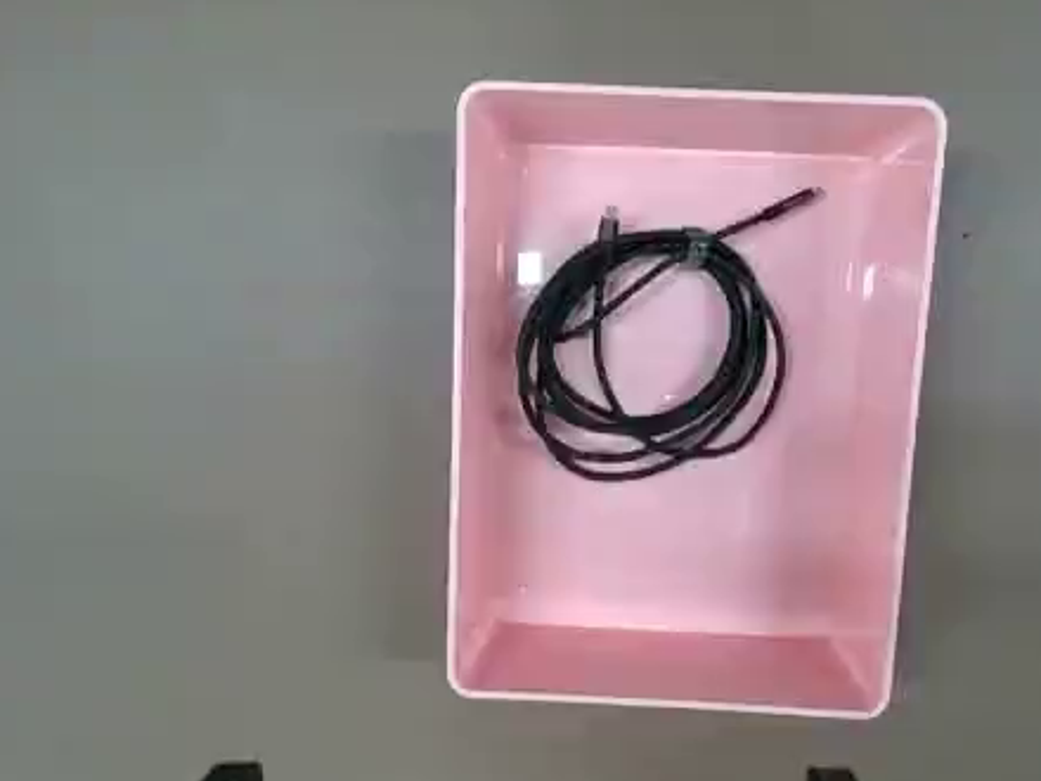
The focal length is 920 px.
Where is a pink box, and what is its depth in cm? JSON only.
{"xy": [668, 668], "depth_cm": 54.7}
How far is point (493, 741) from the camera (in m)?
0.616
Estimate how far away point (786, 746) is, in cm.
61.0
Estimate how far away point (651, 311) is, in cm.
56.6
